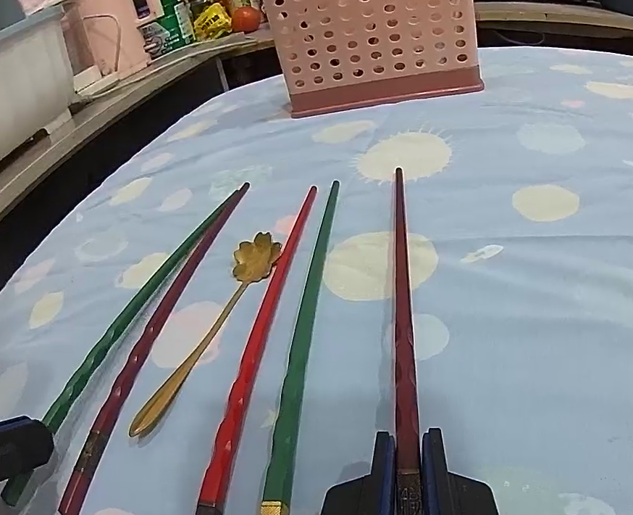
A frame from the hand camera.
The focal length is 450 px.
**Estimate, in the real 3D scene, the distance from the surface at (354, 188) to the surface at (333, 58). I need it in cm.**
About 18.8 centimetres

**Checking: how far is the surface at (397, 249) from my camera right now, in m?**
About 0.207 metres

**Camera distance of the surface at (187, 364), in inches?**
About 7.4 inches

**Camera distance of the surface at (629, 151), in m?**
About 0.234 metres

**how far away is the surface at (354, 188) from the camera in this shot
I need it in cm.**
About 27.0 centimetres

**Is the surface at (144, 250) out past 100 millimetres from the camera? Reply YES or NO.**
YES

